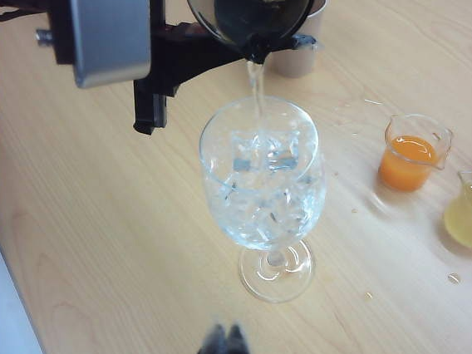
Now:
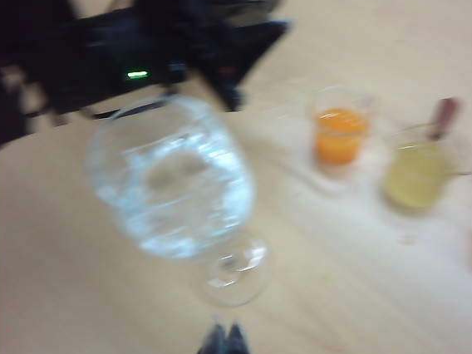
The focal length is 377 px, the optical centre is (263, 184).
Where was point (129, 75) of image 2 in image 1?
moved
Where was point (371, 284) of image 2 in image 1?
[409, 312]
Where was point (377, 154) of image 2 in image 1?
[443, 189]
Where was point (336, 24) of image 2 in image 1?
[427, 53]
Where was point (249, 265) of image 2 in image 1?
[296, 268]
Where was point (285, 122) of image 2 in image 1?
[356, 139]
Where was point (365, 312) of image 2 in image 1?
[398, 337]
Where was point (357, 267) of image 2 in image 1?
[399, 293]
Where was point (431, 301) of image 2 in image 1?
[467, 343]
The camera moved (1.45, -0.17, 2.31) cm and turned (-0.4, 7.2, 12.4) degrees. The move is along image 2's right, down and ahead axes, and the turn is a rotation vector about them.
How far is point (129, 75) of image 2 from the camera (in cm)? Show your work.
Same point in image 1: it moved, so can't triangulate
Depth by eye ≈ 27.0 cm
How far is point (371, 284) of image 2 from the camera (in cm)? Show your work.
Same point in image 1: (409, 312)
Lens distortion: small
With the camera's turn undone = (409, 312) rotated by (0.4, -7.2, -12.4) degrees = (379, 276)
Parallax in x = 379 − 371 = 8 px, too small to triangulate
Depth by eye ≈ 33.4 cm
